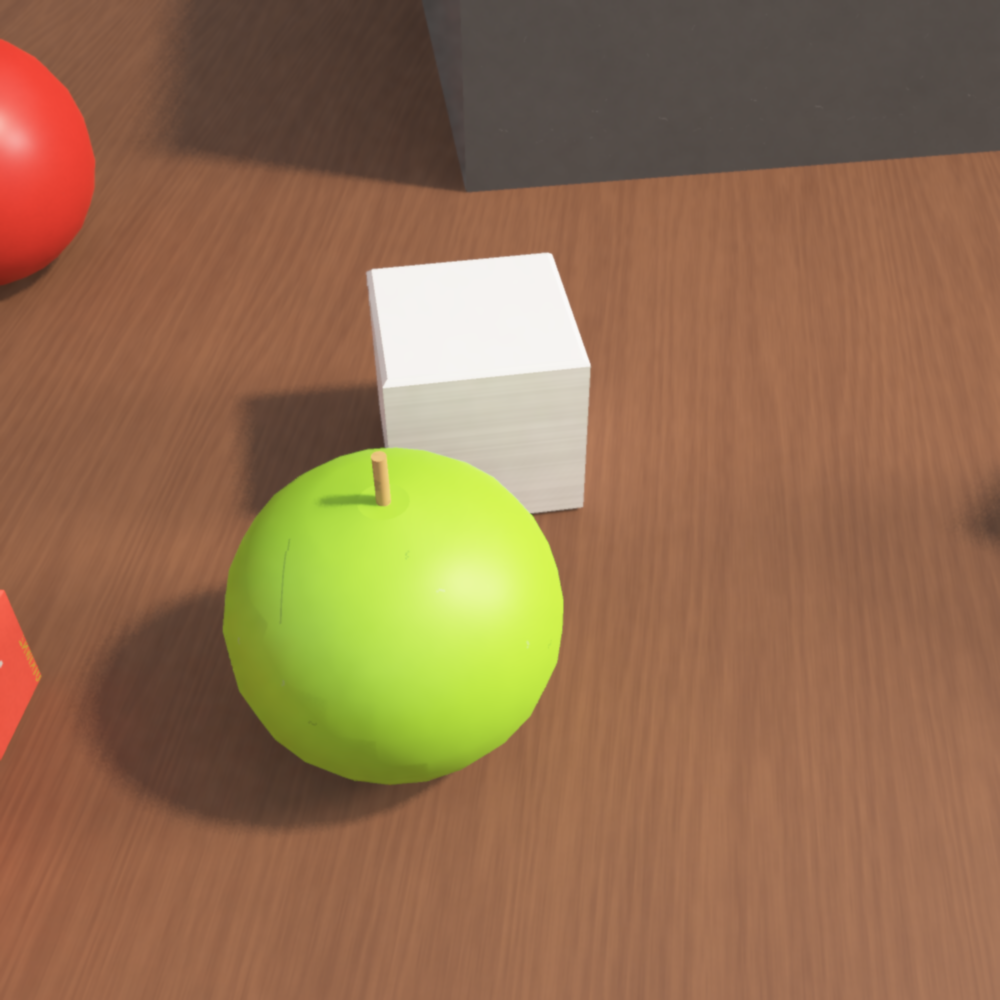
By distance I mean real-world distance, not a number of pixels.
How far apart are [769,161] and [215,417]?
0.203 m

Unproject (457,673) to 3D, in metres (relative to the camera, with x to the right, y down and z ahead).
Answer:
(-0.007, 0.028, 0.196)

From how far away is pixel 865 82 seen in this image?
0.382 meters

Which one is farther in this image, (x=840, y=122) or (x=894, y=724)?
(x=840, y=122)

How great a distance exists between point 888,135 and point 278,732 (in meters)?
0.296

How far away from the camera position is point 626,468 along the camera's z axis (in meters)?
0.294

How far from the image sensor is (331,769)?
21.0 centimetres

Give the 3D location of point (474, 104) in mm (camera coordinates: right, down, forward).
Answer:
(-8, -120, 369)

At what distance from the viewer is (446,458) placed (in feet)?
0.718

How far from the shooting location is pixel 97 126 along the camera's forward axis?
16.71 inches

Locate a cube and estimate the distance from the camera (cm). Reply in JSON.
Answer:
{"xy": [485, 372], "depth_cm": 25.2}

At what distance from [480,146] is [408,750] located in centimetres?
23.4

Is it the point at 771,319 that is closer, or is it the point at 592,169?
the point at 771,319

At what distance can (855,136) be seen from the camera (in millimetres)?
394

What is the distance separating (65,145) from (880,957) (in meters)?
0.279

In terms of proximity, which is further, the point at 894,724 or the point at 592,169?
the point at 592,169

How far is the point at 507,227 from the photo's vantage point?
37.4 cm

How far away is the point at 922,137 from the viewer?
0.398 metres
